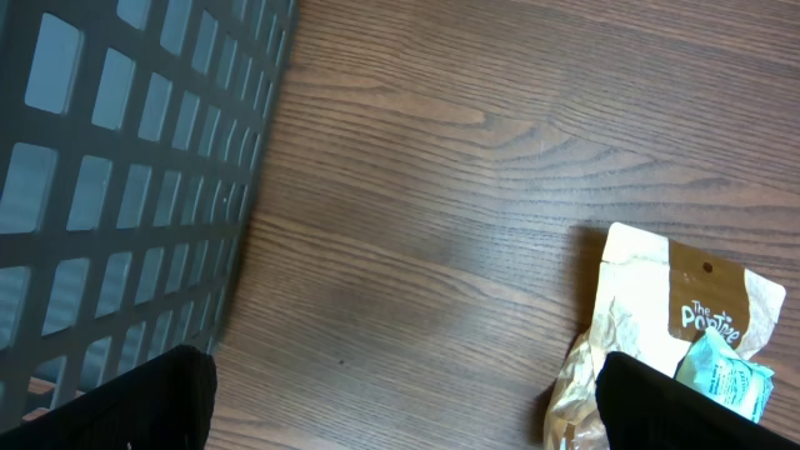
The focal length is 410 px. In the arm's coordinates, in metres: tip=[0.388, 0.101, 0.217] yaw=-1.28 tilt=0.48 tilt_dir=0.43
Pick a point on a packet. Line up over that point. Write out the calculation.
Packet: pixel (731, 380)
Where the gripper would land: (419, 274)
Error right in the picture ~ 0.187 m
Error up in the picture ~ -0.052 m
Picture right, in the arm's axes = (cos(yaw), sin(yaw)) = (cos(-1.28), sin(-1.28)) = (0.287, -0.958)
Picture up, in the arm's axes = (-sin(yaw), cos(yaw)) = (0.958, 0.287)
Move = error right * picture right + error up * picture up = 0.187 * (0.287, -0.958) + (-0.052) * (0.958, 0.287) = (0.004, -0.194) m
Target = tip + move = (0.388, 0.101) + (0.004, -0.194) = (0.392, -0.093) m
Length of the move = sqrt(0.004**2 + (-0.194)**2) = 0.194 m
Lined up before moving (within 0.02 m)? 0.194 >= 0.02, so no
